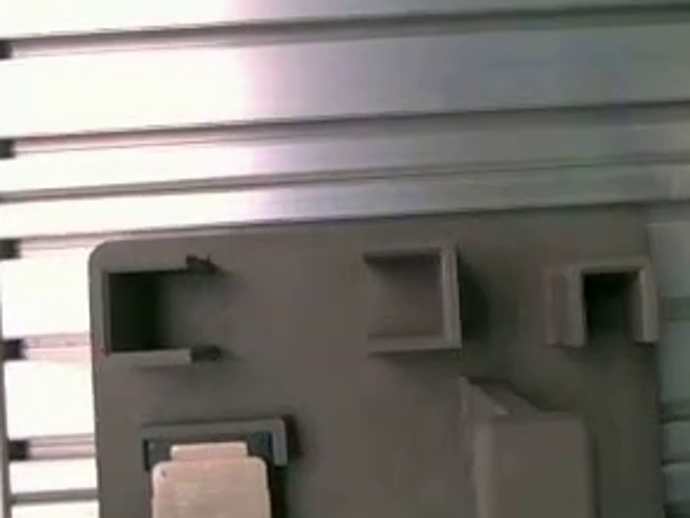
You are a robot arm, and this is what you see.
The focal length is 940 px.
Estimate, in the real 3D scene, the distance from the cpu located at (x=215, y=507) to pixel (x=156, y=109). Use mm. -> 156 mm
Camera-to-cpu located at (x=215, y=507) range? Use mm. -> 345 mm
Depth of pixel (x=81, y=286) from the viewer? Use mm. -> 375 mm
